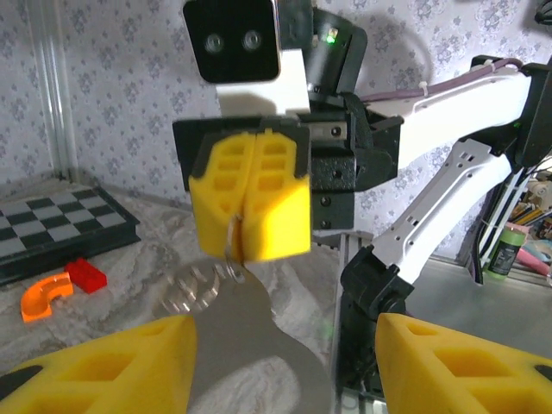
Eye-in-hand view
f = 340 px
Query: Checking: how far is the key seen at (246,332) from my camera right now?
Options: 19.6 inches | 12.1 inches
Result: 19.6 inches
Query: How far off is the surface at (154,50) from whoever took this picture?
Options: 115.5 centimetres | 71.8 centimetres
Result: 71.8 centimetres
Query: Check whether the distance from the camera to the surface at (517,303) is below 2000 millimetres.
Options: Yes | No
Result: Yes
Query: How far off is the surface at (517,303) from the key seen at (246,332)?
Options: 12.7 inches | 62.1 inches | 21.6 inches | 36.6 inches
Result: 21.6 inches
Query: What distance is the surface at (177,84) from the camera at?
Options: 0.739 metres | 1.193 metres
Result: 0.739 metres
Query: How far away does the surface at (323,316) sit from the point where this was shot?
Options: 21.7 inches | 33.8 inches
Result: 21.7 inches
